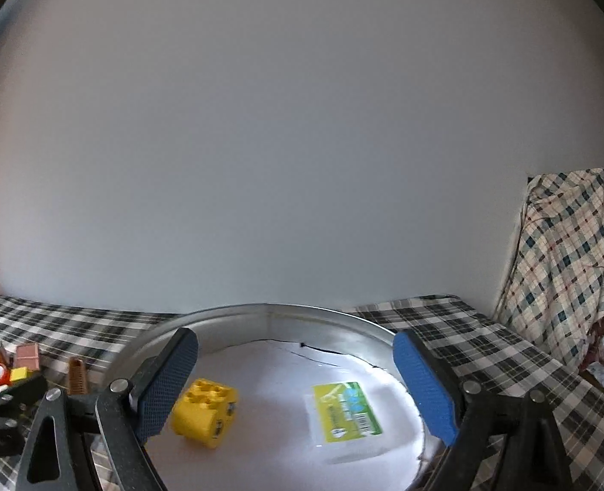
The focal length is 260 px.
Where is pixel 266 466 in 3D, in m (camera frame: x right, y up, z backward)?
(-0.025, -0.162, -0.141)

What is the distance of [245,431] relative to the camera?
0.176m

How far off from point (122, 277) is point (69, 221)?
16.1 centimetres

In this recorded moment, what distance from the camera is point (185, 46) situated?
318 millimetres

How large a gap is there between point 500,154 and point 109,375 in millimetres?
740

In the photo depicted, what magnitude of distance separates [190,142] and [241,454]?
0.405 m

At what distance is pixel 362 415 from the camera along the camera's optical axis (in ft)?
0.549

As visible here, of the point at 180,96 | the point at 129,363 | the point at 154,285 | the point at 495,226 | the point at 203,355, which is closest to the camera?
the point at 129,363

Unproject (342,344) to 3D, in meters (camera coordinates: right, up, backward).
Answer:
(0.048, -0.114, -0.287)

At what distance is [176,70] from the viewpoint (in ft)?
1.081

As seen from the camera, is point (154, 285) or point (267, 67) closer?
point (267, 67)

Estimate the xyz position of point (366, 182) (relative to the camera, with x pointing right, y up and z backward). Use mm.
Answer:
(105, 104, -413)

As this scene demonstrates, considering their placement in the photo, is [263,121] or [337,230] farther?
[337,230]

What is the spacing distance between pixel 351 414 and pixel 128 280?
16.02 inches

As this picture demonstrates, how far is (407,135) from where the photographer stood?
40.6cm

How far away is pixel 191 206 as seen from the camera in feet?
1.247

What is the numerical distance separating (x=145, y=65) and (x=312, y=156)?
13.57 inches

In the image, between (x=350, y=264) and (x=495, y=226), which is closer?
(x=350, y=264)

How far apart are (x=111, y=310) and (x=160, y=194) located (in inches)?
9.25

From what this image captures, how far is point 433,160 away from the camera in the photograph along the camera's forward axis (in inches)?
16.64

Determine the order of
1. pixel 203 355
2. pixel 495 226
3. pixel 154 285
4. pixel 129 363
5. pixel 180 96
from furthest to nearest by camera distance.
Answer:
pixel 495 226, pixel 154 285, pixel 180 96, pixel 203 355, pixel 129 363

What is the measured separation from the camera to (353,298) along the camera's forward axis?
1.476 ft

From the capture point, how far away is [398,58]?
1.210 feet
